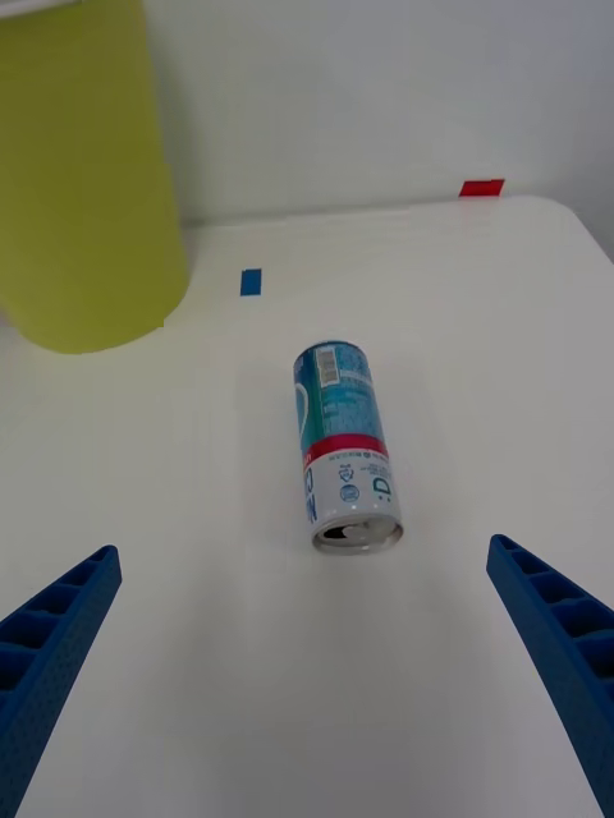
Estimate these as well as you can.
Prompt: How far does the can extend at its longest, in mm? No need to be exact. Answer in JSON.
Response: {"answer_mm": 134}

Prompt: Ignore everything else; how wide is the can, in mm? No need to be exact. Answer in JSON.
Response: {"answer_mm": 49}

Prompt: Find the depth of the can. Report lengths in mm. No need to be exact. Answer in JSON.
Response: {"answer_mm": 267}

